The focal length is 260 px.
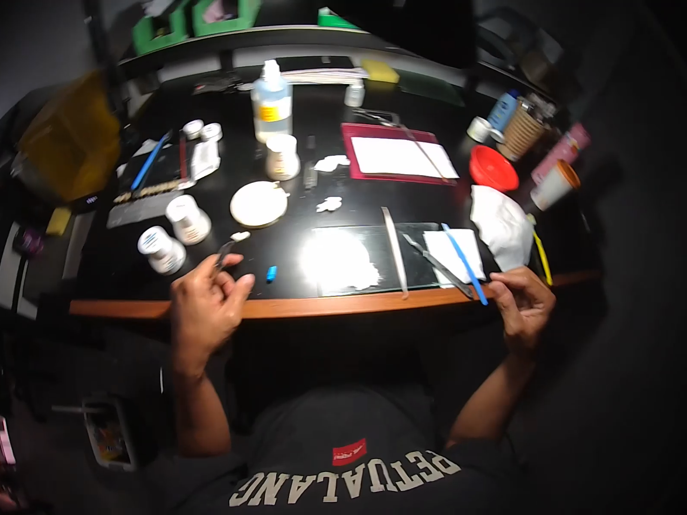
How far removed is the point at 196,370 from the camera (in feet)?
0.766

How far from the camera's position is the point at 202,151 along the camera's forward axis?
39.5cm

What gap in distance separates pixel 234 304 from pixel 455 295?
0.302 meters

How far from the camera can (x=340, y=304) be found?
330 mm

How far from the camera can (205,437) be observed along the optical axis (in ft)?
0.843

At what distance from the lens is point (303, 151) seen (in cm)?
43.4

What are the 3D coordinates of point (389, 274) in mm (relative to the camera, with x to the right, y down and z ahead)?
(63, 24, 356)

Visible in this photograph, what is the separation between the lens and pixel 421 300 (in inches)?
13.85

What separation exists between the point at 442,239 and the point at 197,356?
378 mm

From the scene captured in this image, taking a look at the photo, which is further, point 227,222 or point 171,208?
point 227,222

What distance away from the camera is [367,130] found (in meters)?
0.474

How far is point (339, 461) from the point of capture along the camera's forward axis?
0.854ft

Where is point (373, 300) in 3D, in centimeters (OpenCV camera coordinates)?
(4.0, 5.5, 33.8)

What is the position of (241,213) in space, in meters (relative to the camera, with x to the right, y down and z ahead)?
(-0.146, -0.065, 0.357)

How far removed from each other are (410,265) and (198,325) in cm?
28.2

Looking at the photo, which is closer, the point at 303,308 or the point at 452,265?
the point at 303,308

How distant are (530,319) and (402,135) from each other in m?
0.404

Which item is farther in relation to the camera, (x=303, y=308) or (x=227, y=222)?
(x=227, y=222)

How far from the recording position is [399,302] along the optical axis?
0.343 metres

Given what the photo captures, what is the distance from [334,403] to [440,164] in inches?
18.37

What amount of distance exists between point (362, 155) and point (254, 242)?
9.51 inches
